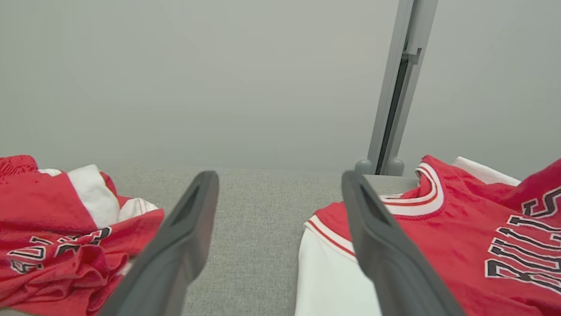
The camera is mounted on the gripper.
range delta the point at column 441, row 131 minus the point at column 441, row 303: 72cm
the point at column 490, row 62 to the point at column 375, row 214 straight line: 80cm
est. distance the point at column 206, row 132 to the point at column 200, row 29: 22cm
